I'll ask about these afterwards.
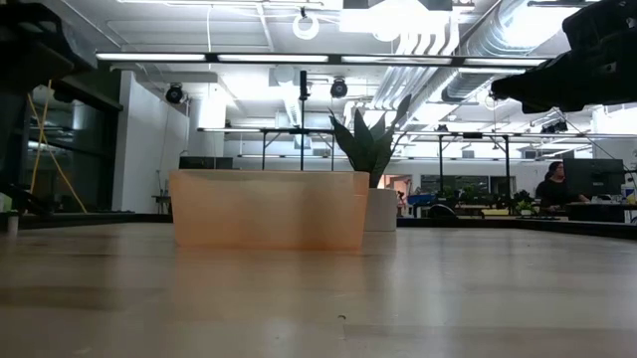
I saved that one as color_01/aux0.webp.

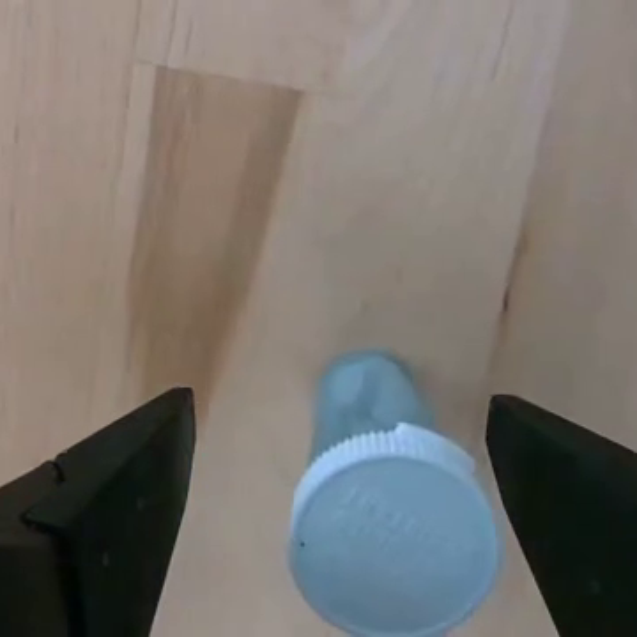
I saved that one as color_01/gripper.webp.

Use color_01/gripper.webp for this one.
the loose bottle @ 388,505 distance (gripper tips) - 3.2 cm
